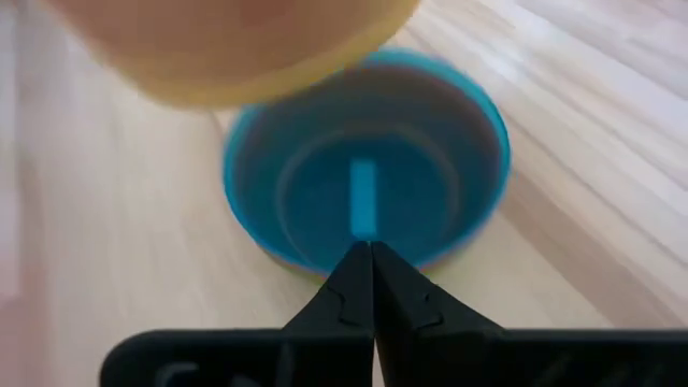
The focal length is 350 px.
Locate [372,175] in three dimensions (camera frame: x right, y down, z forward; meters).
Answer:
(0.016, -0.011, 0.184)

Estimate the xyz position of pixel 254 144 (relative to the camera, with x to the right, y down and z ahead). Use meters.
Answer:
(-0.042, -0.025, 0.169)

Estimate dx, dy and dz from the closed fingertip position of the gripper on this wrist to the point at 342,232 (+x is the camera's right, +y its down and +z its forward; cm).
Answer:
(-1.0, 0.0, 6.3)

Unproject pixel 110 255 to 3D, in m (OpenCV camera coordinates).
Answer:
(-0.134, 0.034, 0.199)

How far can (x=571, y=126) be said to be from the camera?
8.46 inches

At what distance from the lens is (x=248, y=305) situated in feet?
0.575

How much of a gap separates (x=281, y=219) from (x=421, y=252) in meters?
0.071

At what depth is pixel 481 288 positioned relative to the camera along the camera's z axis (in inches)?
6.62

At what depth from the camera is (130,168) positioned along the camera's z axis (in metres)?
0.233

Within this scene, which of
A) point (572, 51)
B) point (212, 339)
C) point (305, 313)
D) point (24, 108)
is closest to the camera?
point (212, 339)

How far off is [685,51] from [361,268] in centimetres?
30.6

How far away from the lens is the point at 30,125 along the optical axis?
26.9 cm

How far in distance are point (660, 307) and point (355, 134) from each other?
16.4 cm

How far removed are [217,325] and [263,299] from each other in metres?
0.025

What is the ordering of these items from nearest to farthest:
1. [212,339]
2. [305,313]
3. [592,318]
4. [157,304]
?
[212,339]
[305,313]
[592,318]
[157,304]

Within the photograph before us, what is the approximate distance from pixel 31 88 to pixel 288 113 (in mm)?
272

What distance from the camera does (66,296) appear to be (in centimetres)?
18.8

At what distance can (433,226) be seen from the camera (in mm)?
173

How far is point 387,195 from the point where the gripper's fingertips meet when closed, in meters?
0.075

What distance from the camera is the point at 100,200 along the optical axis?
0.221 metres

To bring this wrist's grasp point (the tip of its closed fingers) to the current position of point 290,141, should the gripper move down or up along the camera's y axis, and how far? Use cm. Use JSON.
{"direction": "up", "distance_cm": 4.7}

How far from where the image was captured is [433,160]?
0.605 ft

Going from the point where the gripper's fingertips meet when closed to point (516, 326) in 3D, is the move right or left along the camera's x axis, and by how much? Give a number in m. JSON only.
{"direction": "right", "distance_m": 0.069}

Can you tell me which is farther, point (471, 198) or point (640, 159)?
point (640, 159)

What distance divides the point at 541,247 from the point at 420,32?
0.193m

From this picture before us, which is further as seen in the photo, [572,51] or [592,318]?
[572,51]

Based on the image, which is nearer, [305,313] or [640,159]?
[305,313]
